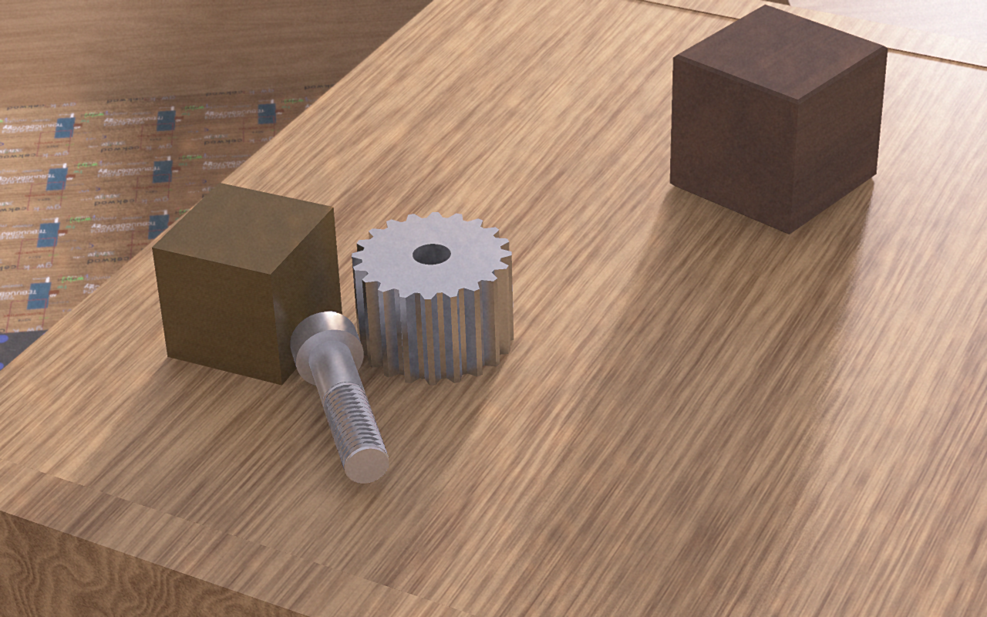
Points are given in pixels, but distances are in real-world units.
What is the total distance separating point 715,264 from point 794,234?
25mm

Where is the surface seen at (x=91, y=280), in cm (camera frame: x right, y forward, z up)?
(-55.8, 284.5, 3.9)

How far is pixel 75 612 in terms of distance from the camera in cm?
43.9

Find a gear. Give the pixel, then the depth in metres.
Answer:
[433,298], 0.453 metres

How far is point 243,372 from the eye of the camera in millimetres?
470

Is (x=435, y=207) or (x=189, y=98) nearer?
(x=435, y=207)

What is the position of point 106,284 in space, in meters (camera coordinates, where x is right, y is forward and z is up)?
(-0.095, 0.503, 0.006)

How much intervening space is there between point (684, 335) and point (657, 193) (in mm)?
64

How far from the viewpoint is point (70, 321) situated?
0.490 m

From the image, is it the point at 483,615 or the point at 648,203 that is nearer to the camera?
the point at 483,615

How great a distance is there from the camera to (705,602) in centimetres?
40.4

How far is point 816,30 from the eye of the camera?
0.522m

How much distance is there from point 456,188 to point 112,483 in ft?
0.456

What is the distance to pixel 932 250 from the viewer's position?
50.6 cm

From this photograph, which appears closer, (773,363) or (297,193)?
(773,363)

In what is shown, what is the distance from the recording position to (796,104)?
1.614 feet

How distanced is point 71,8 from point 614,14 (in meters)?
2.682

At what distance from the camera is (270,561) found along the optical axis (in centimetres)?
41.7
